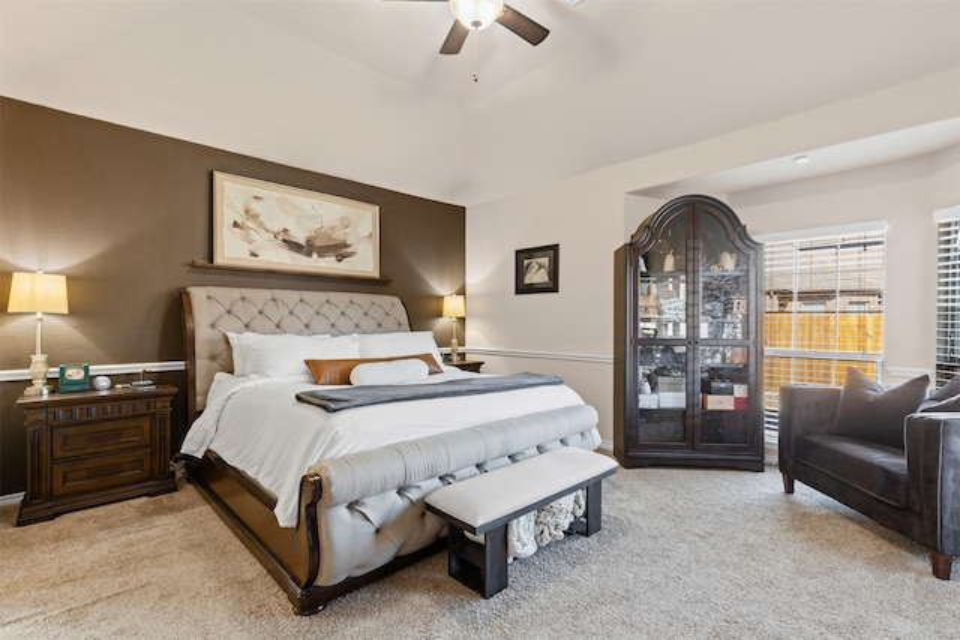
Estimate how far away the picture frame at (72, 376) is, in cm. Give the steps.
Opposite edges: (58, 378), (90, 378)
Real size ≈ 21.4 cm
Size in pixels = 90 - 58 = 32 px
Focal length ≈ 450 px
Depth = focal length * real size / size in pixels = 450 * 21.4 / 32 = 300.9 cm
